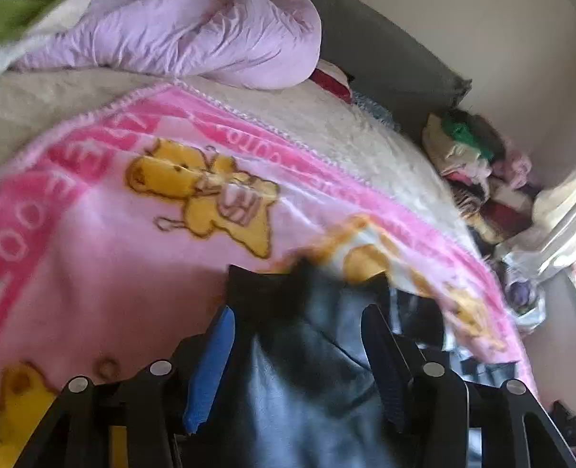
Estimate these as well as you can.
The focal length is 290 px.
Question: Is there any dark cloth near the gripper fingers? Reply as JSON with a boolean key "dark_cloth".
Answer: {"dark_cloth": true}

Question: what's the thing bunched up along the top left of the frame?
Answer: It's a crumpled lilac piece of bedding.

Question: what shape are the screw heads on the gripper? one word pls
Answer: Round

Question: I'd like the distance from the camera to point x=237, y=47. Roughly is fine. Write numbers in words.
Answer: sixty-three centimetres

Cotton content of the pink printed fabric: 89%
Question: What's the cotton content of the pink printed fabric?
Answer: The pink printed fabric is 89% cotton.

Question: Which lies at the greater depth: the lilac duvet at x=183, y=38 or point x=321, y=68?
Answer: point x=321, y=68

Question: Where along the depth axis is the pink cartoon blanket at x=74, y=262, counting from the camera? Roughly is fine. Write numbers in words.
Answer: twenty centimetres

